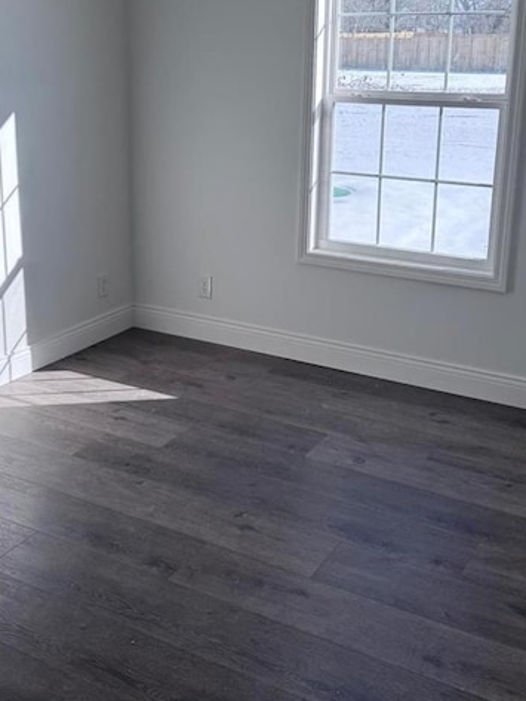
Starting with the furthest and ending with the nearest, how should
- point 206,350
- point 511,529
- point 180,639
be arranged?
1. point 206,350
2. point 511,529
3. point 180,639

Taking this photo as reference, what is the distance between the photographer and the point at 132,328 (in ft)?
15.6

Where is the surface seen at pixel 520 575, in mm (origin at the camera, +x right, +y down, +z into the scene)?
(802, 690, 2670)

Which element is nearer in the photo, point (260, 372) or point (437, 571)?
point (437, 571)

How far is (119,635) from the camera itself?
238 centimetres

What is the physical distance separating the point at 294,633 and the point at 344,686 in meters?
0.22

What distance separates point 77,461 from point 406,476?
50.2 inches

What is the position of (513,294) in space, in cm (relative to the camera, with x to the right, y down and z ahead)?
(112, -26, 366)

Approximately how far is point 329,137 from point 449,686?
257 centimetres

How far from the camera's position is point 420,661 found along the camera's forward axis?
2318 mm

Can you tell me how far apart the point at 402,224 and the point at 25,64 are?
194 centimetres

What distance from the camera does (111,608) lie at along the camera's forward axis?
2.48 metres

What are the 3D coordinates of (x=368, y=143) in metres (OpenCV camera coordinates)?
(0.51, -1.01, 3.88)

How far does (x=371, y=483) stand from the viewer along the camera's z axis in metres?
3.16

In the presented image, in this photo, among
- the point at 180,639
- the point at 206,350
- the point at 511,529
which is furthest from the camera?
the point at 206,350

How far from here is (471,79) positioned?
139 inches

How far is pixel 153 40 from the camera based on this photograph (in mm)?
4169

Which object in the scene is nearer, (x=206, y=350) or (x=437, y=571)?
(x=437, y=571)

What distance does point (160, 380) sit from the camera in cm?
404

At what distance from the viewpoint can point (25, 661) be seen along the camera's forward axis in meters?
2.28

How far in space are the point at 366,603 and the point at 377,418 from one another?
1.25 metres

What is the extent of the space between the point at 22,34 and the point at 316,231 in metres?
1.70

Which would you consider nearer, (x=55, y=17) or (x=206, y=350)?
(x=55, y=17)
